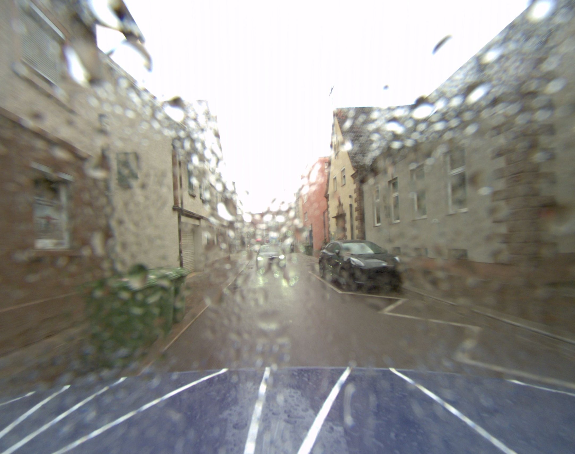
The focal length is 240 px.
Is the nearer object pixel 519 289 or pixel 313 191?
pixel 519 289

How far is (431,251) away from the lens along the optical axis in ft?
33.7

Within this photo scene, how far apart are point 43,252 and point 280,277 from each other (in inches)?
336

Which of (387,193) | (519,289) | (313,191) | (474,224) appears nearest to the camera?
(519,289)

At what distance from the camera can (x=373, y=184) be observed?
49.5 feet

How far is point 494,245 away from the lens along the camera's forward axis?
25.0 feet

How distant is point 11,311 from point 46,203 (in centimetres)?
265

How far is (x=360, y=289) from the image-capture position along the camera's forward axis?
22.3 feet

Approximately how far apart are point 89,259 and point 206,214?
410 inches

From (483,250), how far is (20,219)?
36.6 feet

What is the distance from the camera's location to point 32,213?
12.6ft

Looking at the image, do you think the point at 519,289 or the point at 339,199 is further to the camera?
the point at 339,199

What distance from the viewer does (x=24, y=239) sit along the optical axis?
3.46 m

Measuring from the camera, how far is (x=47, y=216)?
411cm

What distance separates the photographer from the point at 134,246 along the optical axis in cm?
961

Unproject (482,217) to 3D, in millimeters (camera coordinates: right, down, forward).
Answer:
(5954, -247, 7984)

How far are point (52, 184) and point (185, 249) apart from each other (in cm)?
804

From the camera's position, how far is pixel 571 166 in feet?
22.9

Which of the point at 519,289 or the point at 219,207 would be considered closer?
the point at 519,289

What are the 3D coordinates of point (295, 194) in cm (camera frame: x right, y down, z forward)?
(145, -638, 5030)

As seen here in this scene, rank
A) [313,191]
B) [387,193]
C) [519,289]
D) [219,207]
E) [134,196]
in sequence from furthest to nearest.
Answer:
1. [313,191]
2. [219,207]
3. [387,193]
4. [134,196]
5. [519,289]

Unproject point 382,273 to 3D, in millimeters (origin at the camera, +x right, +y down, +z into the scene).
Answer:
(2634, 1340, 6942)

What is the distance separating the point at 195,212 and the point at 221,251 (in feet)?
22.1
